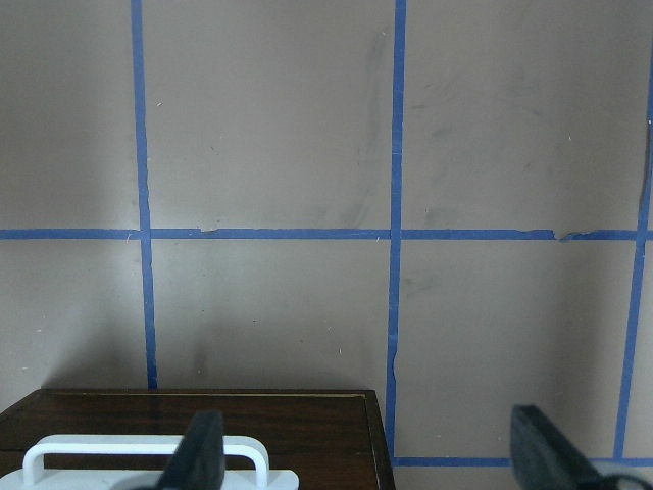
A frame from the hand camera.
(1) Compute the up-down displacement of the drawer located at (306, 428) from the gripper's pointing axis in the gripper frame. Tell me briefly.
Solution: Approximately 4.9 inches down.
(2) Please report the left/right offset of the drawer located at (306, 428) from the gripper. Tell me briefly.
Solution: From here, 1.3 inches left.
(3) If I'm looking through this camera, how far away is the drawer located at (306, 428)? Tell me briefly.
Solution: Depth: 16.2 inches.
